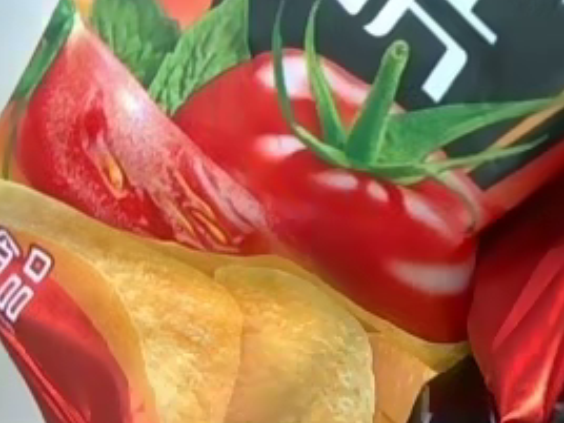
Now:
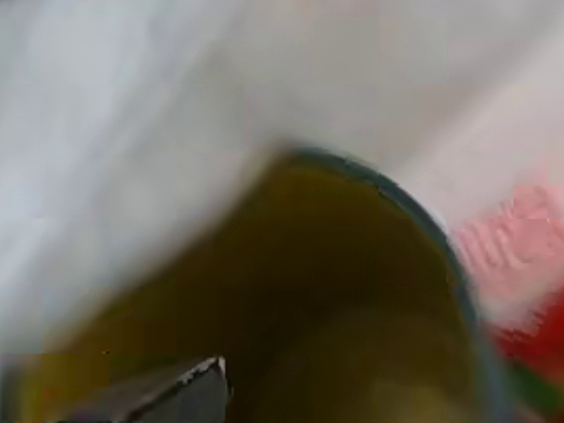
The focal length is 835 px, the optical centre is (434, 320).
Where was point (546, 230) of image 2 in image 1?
out of view
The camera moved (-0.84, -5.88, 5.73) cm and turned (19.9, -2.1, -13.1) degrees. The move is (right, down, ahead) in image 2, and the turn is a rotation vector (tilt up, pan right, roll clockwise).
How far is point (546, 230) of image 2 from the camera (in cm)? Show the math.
Match in image 1: out of view, so can't triangulate
Estimated depth ~ 23.0 cm
